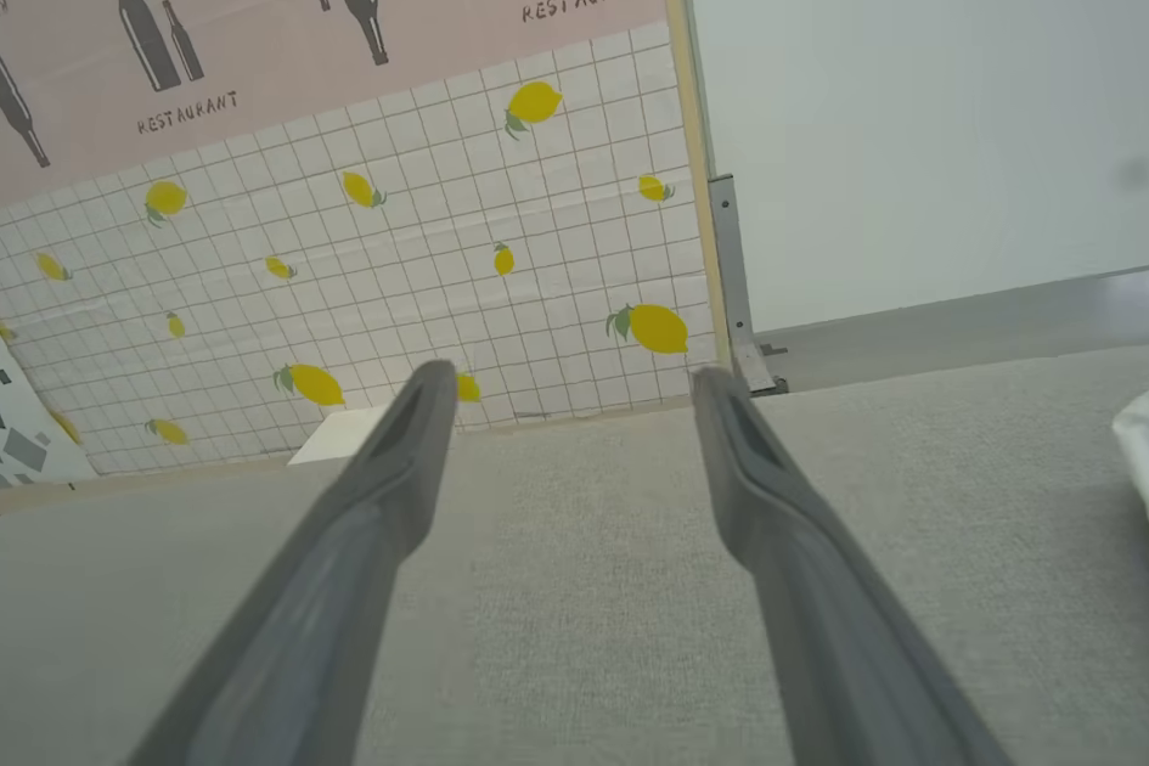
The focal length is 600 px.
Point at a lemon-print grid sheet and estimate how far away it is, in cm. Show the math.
Location: (241, 283)
Edges: (302, 119), (375, 404)
Apparent span = √((375 − 302)² + (404 − 119)²) = 294 px
Actual span ≈ 44.8 cm
Distance from the camera = focal length × actual span / apparent span = 600 × 44.8 / 294 = 91.4 cm
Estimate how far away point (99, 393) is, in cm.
106.5
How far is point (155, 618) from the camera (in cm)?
32.7
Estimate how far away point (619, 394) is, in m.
0.917
